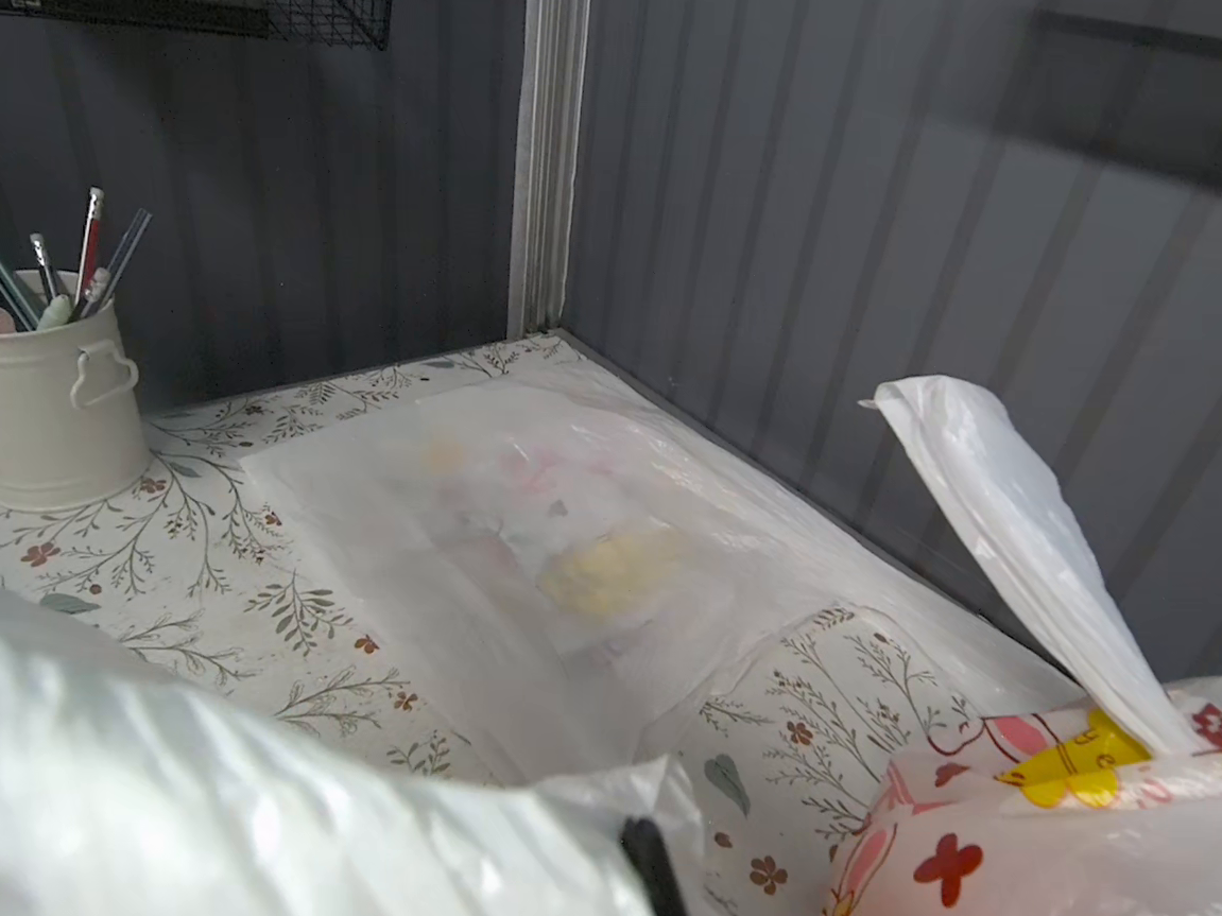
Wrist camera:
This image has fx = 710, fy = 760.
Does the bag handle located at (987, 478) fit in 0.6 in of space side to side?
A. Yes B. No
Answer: B.
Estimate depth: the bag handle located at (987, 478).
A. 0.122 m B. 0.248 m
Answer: B.
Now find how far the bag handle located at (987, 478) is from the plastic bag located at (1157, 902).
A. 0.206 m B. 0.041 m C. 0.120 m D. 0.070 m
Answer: C.
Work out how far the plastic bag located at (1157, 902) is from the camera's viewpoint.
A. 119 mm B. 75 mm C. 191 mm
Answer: C.
